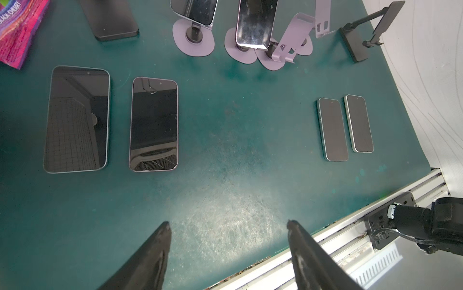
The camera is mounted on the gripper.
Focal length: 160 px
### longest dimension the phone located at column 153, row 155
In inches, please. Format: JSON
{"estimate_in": 5.8}

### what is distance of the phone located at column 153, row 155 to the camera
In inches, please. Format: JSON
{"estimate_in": 10.4}

